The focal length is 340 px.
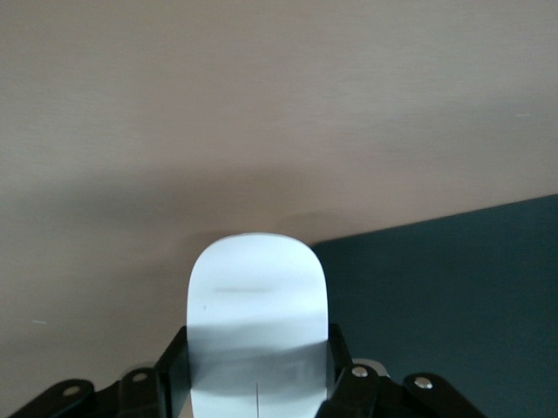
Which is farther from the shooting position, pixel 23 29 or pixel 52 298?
pixel 52 298

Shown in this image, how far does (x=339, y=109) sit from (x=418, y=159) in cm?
5.0

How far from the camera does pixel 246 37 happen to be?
16.4cm

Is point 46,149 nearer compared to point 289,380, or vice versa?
point 289,380

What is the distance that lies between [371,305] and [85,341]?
169 mm

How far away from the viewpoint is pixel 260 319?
143 mm

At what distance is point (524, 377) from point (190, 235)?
224mm

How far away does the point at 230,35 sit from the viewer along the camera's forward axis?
0.163 m

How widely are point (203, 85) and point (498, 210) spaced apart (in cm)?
17.3

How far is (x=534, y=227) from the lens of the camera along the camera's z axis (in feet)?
0.624

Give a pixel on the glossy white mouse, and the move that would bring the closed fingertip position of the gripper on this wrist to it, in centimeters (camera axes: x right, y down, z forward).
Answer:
[257,318], offset (0.0, -1.8, -2.1)

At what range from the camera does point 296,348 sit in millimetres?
145

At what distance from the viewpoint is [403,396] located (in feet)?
0.348

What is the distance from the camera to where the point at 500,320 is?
20.2 centimetres

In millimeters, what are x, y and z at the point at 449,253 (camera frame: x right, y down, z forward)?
(96, 24, 192)

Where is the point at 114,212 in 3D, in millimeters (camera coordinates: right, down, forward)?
(-90, 0, 181)

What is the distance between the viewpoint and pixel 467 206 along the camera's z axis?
187mm

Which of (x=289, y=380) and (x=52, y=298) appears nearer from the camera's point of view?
(x=289, y=380)
